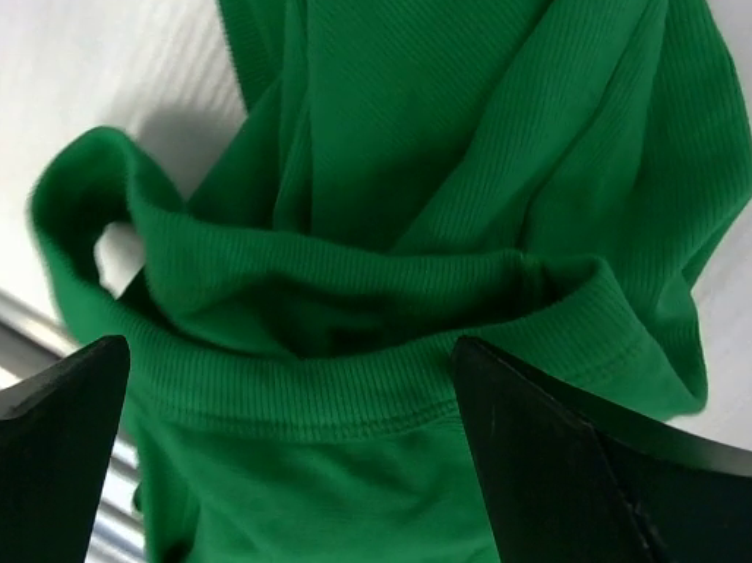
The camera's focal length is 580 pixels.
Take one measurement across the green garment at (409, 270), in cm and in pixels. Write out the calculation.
Real span: about 19.2 cm
Opposite edges: (50, 270), (700, 270)
Span in pixels = 700 - 50 = 650 px
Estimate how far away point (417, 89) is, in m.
0.15
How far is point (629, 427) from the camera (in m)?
0.09
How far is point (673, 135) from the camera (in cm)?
15.8
